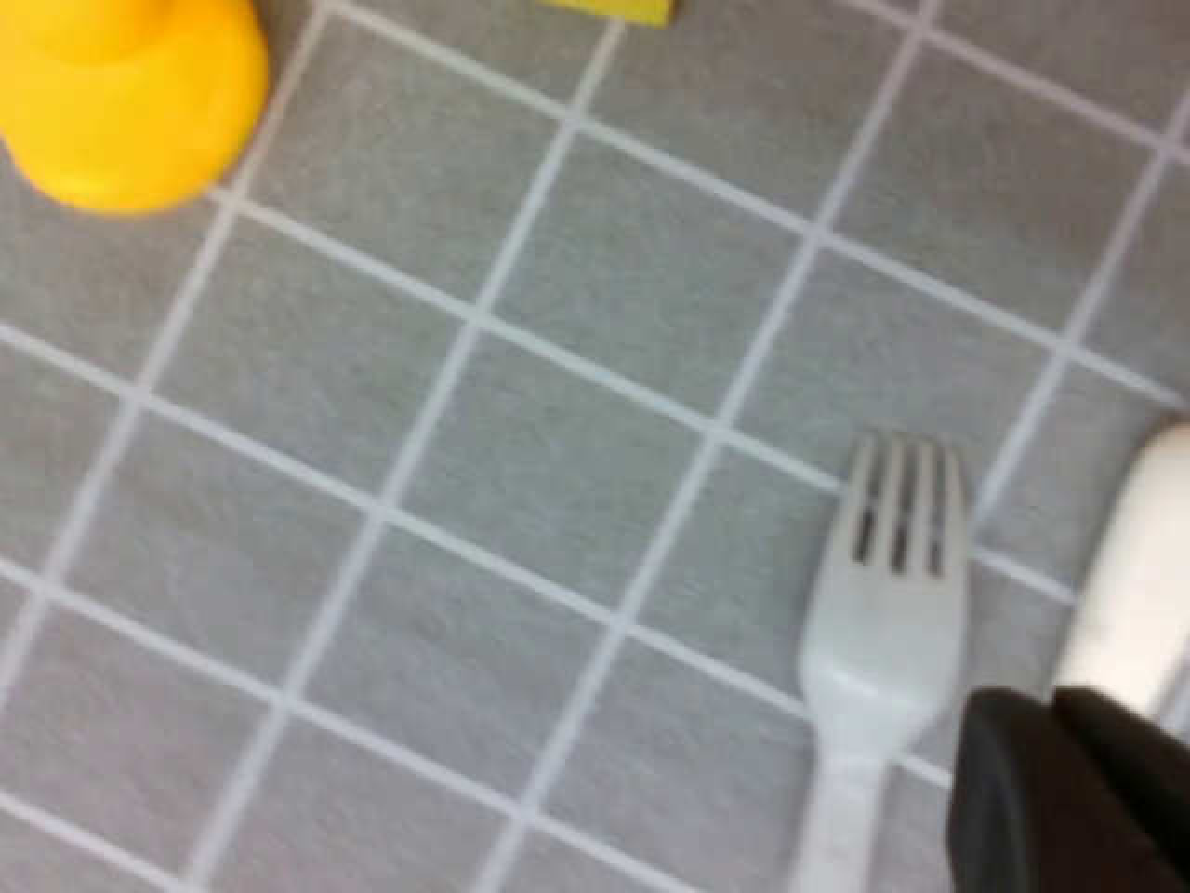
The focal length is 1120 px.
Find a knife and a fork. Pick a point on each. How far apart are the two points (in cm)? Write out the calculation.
Knife: pixel (1135, 596), depth ≈ 19.8 cm
Fork: pixel (891, 596), depth ≈ 20.4 cm
Difference across the image ≈ 4.1 cm
Depth difference = 20.4 - 19.8 = 0.6 cm
Distance = √(difference across the image² + depth difference²) = √(4.1² + 0.6²) = 4.1 cm
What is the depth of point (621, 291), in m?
0.202
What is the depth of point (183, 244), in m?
0.203
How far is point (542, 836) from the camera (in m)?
0.207
